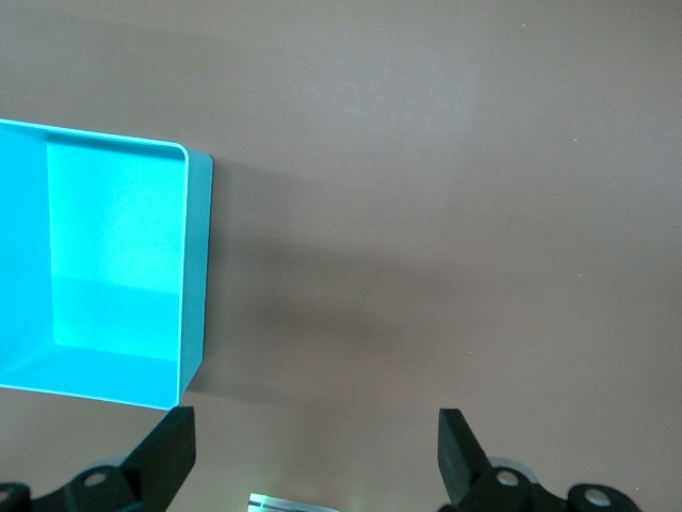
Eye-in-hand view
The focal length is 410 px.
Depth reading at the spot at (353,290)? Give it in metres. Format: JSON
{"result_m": 0.569}
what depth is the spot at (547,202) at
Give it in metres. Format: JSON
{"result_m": 0.529}
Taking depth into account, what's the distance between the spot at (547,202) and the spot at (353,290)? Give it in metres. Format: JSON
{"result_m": 0.278}
